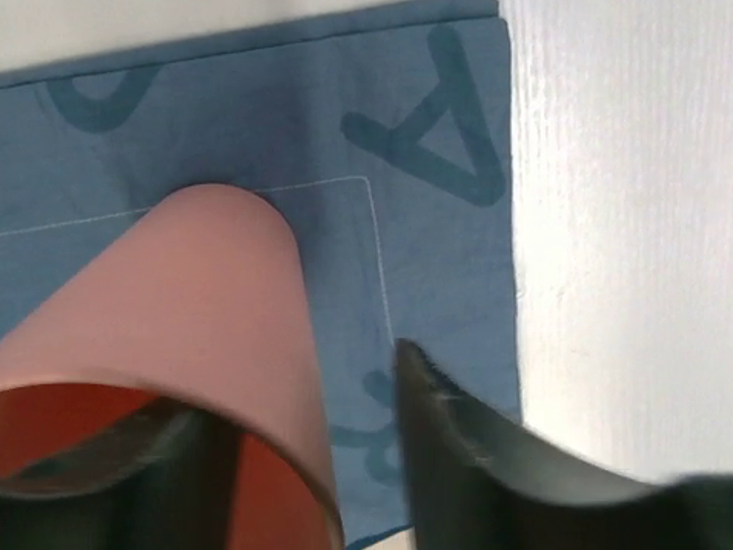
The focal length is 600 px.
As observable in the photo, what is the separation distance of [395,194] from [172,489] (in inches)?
6.20

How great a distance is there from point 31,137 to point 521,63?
167 mm

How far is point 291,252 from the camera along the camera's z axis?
19.4 centimetres

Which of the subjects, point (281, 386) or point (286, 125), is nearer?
point (281, 386)

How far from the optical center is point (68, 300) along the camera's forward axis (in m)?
0.115

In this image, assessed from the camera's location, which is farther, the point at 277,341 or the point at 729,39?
the point at 729,39

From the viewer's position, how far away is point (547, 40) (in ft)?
0.646

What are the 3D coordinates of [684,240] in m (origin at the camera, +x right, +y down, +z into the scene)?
(0.119, -0.013, 0.231)

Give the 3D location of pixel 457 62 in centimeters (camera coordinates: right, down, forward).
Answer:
(2.9, -6.9, 19.6)

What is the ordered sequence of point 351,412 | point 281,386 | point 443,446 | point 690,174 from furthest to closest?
point 351,412 > point 690,174 > point 281,386 > point 443,446

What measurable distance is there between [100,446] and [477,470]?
51mm

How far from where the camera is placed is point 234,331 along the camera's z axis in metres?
0.116

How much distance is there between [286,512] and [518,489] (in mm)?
87

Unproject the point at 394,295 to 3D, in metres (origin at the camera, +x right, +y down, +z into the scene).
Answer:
(0.010, 0.008, 0.233)

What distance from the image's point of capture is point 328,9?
0.619 feet

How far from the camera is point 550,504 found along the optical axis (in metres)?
0.044

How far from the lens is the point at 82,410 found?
0.158 metres

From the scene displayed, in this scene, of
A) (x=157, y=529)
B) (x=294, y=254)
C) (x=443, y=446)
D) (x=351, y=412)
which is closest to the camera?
(x=157, y=529)

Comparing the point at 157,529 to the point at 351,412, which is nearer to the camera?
the point at 157,529

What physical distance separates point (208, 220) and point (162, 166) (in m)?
0.051

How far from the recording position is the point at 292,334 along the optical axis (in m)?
0.136

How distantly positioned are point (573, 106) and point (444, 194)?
52 millimetres

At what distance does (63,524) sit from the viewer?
0.142 ft
